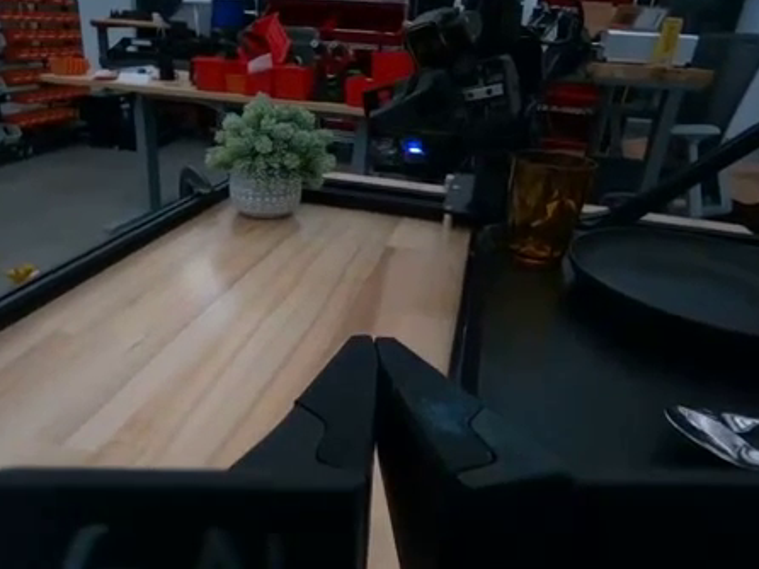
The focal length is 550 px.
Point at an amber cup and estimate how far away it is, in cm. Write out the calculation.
Location: (552, 174)
Edges: (511, 204), (578, 214)
Span in pixels = sqrt((578 - 511)^2 + (214 - 204)^2) = 68 px
True span: about 7.2 cm
Depth = focal length * true span / span in pixels = 550 * 7.2 / 68 = 58.2 cm
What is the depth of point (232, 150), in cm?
67.9
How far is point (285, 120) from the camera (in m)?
0.686
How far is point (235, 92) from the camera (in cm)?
298.3
